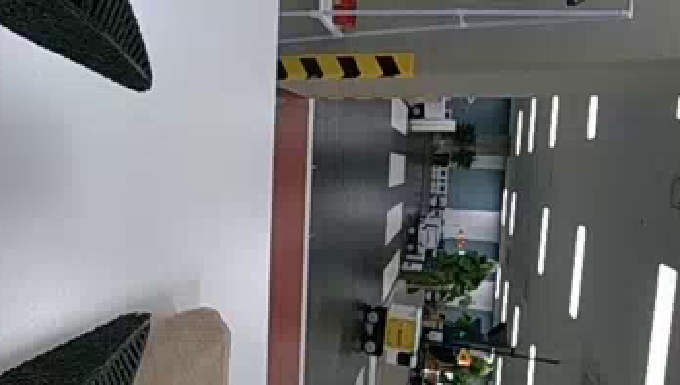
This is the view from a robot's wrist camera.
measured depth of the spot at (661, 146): 372.8 cm.
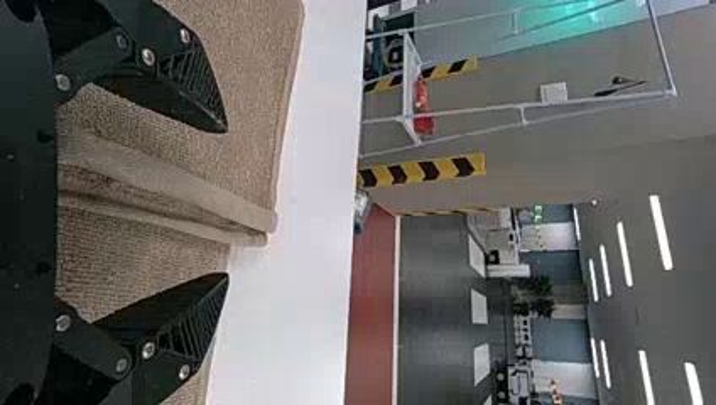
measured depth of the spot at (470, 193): 230.7 cm.
